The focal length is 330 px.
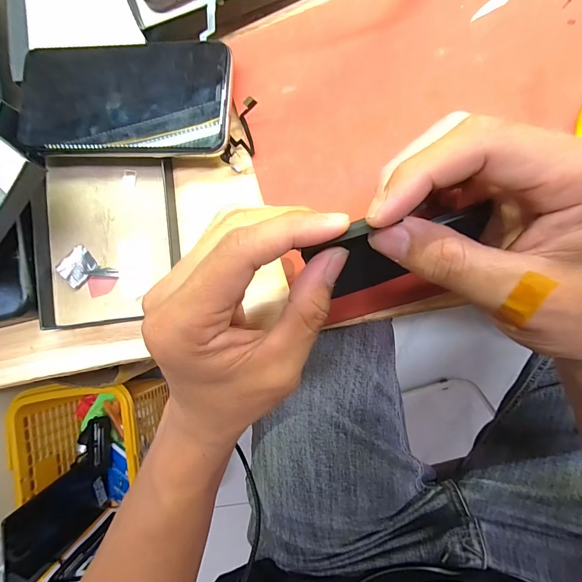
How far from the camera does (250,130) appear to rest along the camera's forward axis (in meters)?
0.21

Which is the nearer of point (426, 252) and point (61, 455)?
point (426, 252)

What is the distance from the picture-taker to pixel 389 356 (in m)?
0.32

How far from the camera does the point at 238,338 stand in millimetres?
144

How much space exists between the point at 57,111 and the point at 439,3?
24.5cm

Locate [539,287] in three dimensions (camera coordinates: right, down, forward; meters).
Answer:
(0.089, -0.001, 0.119)

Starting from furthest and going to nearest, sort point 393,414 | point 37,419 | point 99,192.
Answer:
point 37,419, point 393,414, point 99,192

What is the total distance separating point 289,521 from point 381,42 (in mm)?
386

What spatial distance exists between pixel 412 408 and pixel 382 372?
0.70 m

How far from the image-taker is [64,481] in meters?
0.68

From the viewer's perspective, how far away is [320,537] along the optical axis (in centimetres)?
30.7

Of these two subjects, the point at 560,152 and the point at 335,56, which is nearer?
the point at 560,152

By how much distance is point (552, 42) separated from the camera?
191 millimetres

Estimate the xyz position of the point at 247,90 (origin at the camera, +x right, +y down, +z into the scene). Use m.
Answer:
(-0.028, -0.128, 0.213)

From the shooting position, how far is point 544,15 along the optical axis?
192 mm

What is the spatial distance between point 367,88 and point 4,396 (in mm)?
785

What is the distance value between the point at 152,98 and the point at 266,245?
149 millimetres

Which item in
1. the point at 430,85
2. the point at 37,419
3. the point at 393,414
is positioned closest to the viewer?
the point at 430,85

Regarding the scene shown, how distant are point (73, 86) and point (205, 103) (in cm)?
9.0

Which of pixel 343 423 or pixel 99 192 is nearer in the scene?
pixel 99 192

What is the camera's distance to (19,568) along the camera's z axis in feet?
2.01

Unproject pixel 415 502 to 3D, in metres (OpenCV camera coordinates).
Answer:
(0.132, 0.224, 0.353)

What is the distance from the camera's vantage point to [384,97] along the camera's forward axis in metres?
0.20
